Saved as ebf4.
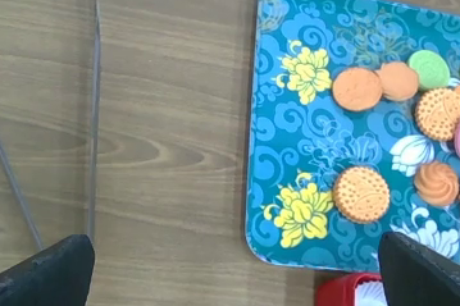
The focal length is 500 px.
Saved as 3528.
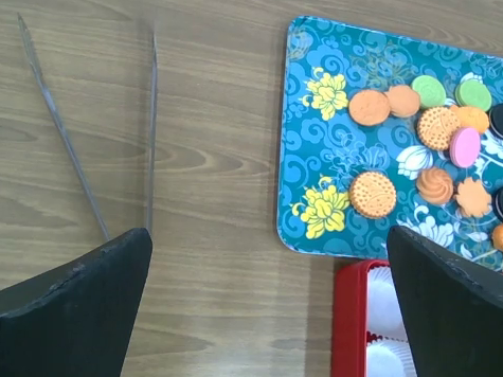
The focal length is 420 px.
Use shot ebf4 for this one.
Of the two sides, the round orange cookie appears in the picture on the right.
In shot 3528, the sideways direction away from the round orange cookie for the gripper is left.
